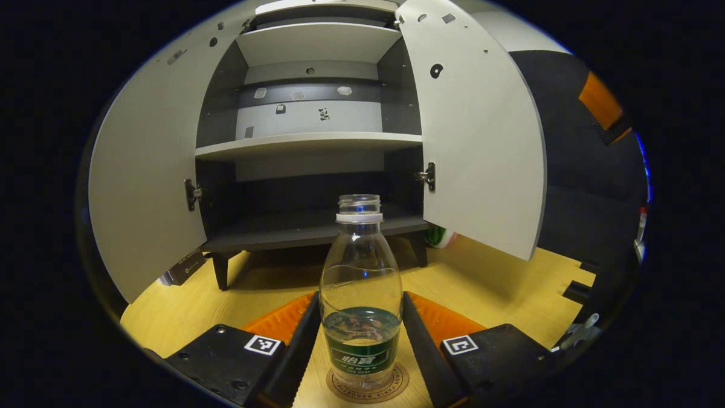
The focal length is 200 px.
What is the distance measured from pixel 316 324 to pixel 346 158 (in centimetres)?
53.3

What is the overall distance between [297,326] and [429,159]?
36.3 centimetres

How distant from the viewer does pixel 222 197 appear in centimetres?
38.5

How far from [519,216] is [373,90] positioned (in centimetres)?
64.5

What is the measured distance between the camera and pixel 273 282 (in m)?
0.364

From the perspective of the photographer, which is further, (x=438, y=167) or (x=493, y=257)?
(x=493, y=257)

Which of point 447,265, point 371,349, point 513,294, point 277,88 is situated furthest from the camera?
point 277,88

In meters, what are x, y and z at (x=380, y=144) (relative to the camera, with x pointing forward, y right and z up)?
(0.406, 0.041, 0.148)

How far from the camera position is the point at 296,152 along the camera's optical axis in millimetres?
432

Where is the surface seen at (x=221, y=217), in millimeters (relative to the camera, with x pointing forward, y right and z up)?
(367, -334, -33)

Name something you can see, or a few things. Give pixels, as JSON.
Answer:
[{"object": "table", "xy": [169, 312]}, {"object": "coaster", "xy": [371, 395]}, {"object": "cabinet", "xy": [315, 143]}]

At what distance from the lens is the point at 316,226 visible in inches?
15.61

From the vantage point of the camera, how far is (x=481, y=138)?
227mm

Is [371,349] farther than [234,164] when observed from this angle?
No

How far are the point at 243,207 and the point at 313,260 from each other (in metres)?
0.284

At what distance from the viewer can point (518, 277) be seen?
12.79 inches

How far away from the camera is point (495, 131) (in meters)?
0.201

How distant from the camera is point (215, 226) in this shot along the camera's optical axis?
0.332 meters
